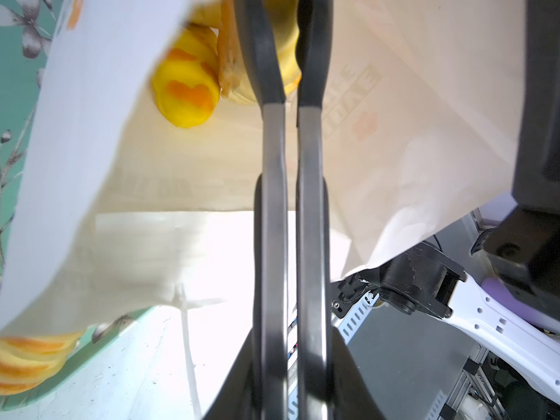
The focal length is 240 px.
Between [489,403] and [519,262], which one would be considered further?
[489,403]

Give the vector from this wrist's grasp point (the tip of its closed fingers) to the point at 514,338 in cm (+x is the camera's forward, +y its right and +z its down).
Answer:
(16.5, 26.9, 9.1)

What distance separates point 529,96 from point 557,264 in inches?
2.36

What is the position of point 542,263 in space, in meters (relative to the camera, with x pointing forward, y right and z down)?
(0.085, 0.102, 0.019)

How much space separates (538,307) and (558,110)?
0.07m

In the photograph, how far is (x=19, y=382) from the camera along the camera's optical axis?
0.703 ft

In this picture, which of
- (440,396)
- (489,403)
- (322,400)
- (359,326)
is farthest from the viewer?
(489,403)

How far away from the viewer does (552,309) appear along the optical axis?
84 mm

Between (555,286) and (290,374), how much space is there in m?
0.10

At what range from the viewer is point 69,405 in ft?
0.87

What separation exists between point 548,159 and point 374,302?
0.41 metres

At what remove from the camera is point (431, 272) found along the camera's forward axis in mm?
277

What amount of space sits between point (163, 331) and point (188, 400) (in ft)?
0.32

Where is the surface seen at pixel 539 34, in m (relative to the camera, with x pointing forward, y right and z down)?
(0.064, 0.077, -0.048)

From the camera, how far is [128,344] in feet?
0.92

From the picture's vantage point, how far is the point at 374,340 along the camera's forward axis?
44.1 centimetres

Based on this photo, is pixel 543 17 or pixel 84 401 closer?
pixel 543 17

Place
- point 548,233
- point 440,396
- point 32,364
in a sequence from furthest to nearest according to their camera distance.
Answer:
point 440,396 > point 32,364 > point 548,233

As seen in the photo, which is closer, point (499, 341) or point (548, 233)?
point (548, 233)

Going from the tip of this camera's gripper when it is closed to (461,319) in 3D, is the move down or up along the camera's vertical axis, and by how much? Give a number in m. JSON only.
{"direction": "down", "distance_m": 0.070}

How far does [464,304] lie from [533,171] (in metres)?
0.25

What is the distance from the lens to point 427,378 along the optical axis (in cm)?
51.8

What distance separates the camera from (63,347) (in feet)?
0.74

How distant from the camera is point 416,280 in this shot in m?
0.28

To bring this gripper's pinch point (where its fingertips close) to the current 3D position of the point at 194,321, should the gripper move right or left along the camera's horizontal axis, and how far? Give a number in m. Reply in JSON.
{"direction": "left", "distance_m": 0.112}

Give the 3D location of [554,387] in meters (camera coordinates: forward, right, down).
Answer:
(0.255, 0.317, 0.191)

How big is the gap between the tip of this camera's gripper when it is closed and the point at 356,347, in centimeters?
40.0
